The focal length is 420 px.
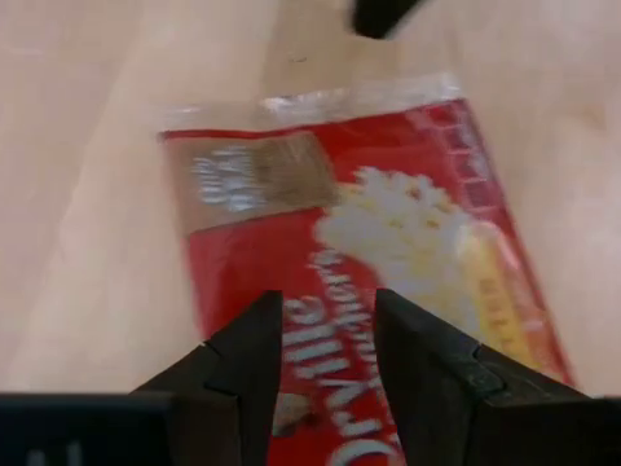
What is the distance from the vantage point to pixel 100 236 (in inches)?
4.67

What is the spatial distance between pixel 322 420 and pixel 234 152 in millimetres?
78

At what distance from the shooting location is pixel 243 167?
122mm

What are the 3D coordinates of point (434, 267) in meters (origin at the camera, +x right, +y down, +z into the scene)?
(0.037, 0.010, 0.125)

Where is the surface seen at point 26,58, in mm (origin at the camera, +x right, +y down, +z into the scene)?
(-90, -55, 129)

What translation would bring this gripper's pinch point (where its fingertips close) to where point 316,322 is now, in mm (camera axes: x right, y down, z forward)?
(-5, 4, 1)

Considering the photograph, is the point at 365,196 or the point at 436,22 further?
the point at 436,22

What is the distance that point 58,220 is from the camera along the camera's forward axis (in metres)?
0.117

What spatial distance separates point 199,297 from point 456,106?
114 millimetres

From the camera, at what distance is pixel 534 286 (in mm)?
143

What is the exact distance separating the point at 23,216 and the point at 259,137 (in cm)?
7.1

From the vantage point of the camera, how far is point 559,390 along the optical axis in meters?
0.060

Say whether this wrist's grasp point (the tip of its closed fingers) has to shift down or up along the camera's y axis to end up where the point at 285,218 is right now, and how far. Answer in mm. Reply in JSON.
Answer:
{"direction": "up", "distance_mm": 24}

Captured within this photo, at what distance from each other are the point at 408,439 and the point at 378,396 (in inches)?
0.69

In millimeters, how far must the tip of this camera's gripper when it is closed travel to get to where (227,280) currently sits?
30

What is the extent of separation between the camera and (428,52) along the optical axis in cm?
16.3

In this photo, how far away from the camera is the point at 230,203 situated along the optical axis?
0.117 meters

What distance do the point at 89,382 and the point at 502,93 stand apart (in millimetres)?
172

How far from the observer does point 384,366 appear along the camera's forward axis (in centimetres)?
10.2

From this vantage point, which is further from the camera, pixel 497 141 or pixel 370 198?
pixel 497 141

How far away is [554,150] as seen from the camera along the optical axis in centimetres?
16.2

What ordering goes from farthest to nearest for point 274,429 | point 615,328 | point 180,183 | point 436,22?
1. point 436,22
2. point 615,328
3. point 180,183
4. point 274,429

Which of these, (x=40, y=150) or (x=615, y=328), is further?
(x=615, y=328)

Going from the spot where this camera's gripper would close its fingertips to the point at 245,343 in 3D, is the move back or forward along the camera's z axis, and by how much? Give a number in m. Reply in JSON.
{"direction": "back", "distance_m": 0.038}

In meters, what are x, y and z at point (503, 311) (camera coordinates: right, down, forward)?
(0.059, 0.024, 0.129)

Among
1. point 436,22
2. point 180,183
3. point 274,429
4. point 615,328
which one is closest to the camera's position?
point 274,429

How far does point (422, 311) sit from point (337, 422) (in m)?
0.039
